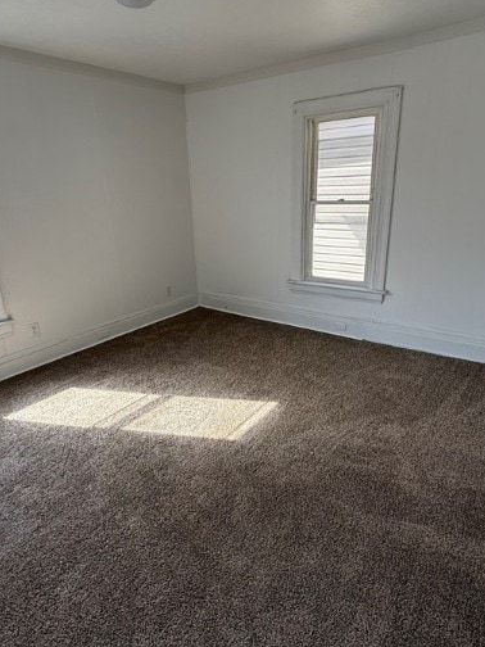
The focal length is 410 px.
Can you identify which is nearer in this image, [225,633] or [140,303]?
[225,633]

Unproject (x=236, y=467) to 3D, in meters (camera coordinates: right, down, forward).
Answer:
(-0.03, 0.79, 2.23)

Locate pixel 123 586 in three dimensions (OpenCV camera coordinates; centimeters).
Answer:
(-47, 103, 159)

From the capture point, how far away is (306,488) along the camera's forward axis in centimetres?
207

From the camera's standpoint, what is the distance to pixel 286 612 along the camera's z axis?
58.6 inches

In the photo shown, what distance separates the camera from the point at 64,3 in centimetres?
224

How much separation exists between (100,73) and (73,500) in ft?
11.0

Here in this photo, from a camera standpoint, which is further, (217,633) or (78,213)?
(78,213)

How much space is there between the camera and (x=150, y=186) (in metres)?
4.13

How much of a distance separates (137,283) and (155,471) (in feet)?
8.02

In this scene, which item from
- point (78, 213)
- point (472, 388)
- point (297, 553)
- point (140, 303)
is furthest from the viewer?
point (140, 303)

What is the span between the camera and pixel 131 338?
4083 millimetres

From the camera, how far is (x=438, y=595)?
154cm

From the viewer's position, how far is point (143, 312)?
4.35 m

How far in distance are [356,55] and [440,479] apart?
10.2ft

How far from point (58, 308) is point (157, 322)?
115 centimetres

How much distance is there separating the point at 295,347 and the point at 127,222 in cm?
204

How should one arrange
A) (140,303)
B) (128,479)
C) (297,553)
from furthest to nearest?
(140,303) > (128,479) > (297,553)

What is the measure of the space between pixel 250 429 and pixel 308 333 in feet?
5.62

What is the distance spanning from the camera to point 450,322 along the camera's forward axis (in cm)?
339

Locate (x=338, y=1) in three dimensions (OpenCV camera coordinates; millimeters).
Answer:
(552, -1867, 2361)

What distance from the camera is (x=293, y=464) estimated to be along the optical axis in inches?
88.5

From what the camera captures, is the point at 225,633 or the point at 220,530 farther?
the point at 220,530
